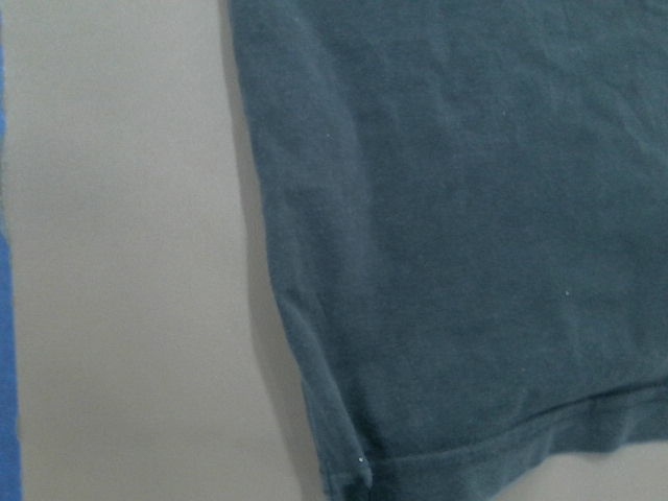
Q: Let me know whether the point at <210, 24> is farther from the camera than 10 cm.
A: yes
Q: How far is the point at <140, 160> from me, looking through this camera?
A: I'd estimate 18.3 cm.
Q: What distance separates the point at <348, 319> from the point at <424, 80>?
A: 10.2 cm or so.
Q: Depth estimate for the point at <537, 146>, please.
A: That's 20.1 cm.
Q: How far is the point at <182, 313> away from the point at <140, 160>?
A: Around 6.0 cm.
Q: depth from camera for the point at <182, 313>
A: Estimated at 17.7 cm.
